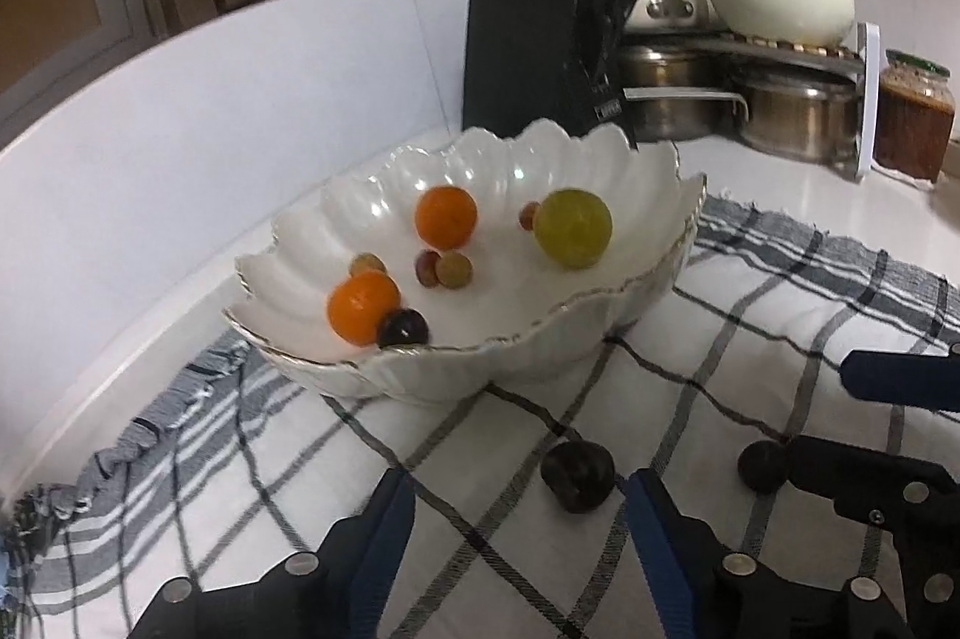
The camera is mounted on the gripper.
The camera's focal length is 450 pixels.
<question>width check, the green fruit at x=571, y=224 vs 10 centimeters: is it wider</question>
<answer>No.</answer>
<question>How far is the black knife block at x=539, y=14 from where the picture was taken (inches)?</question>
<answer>The black knife block at x=539, y=14 sits about 10.9 inches away.</answer>
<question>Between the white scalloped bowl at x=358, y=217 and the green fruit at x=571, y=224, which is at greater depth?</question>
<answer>The white scalloped bowl is more distant.</answer>
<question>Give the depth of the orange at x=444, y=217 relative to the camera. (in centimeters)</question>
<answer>Its depth is about 30.4 centimeters.</answer>
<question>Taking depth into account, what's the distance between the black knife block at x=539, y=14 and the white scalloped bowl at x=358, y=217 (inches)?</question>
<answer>I'd say 8.6 inches.</answer>
